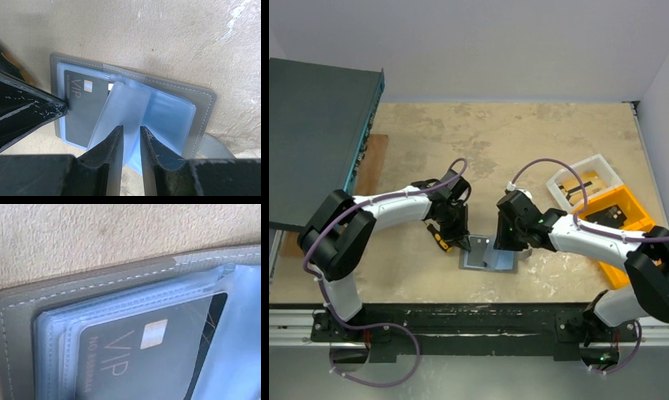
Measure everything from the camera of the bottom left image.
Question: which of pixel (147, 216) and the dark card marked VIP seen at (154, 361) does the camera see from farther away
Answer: dark card marked VIP seen at (154, 361)

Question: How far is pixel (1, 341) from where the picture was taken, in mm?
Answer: 122

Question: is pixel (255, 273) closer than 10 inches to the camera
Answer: yes

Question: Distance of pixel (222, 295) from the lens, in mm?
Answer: 148

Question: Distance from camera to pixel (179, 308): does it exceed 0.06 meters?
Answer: yes

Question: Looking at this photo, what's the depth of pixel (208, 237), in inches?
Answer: 5.6

